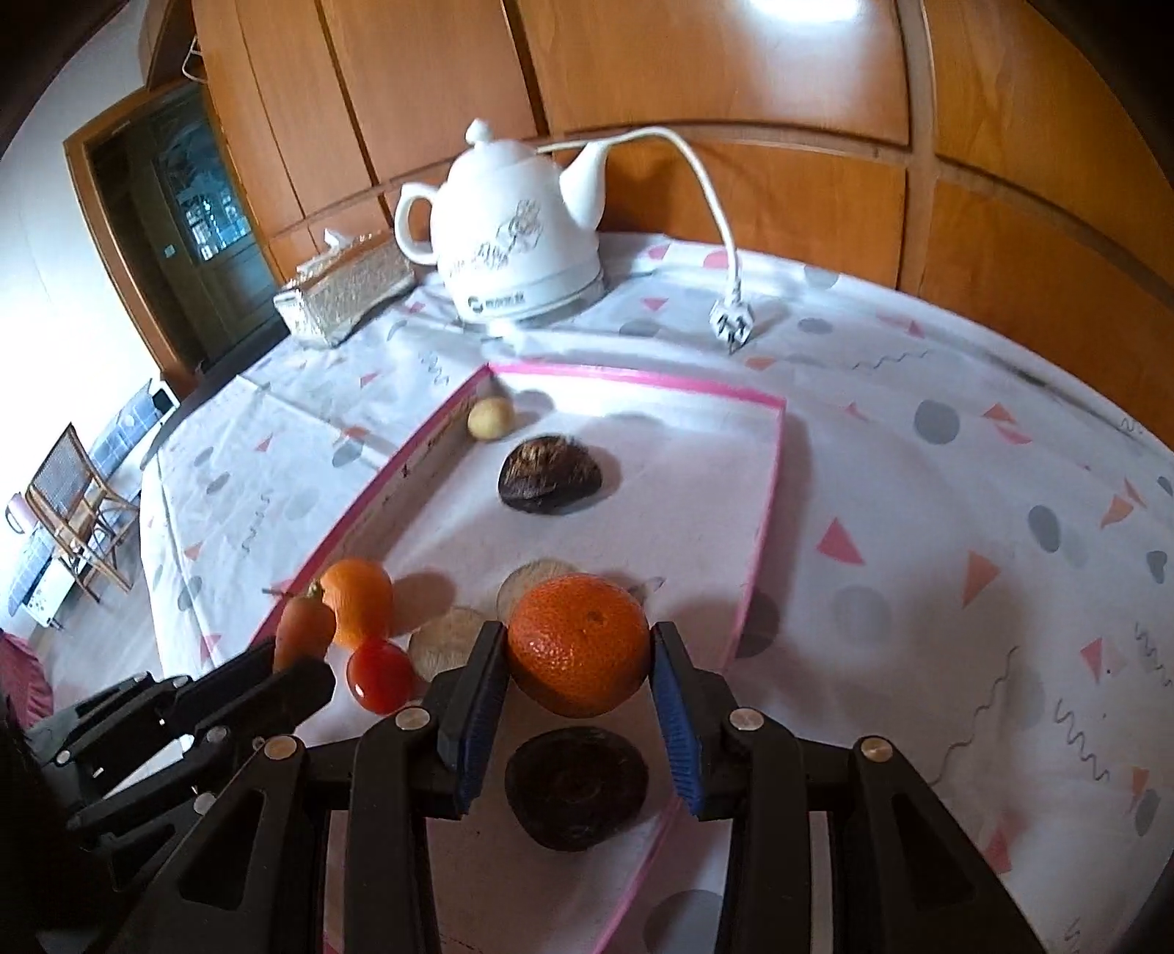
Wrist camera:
Query: Hauling the tomato at column 381, row 677 over to the orange at column 580, row 654, which side of the tomato at column 381, row 677 is the trailing side, right or left?
Result: left
Query: If a divider is placed between the orange at column 580, row 654 and the tomato at column 381, row 677, on which side of it in the image does the tomato at column 381, row 677 end up, right or left?
Result: left
Query: If you slide a sheet of paper up over the printed photo from its bottom edge, which of the white electric kettle or the orange at column 580, row 654 gets hidden first?
Result: the orange
Query: Treating the image as a 2D array with row 0 at the bottom, is the white electric kettle in a higher-numbered row than the tomato at column 381, row 677?
Result: yes
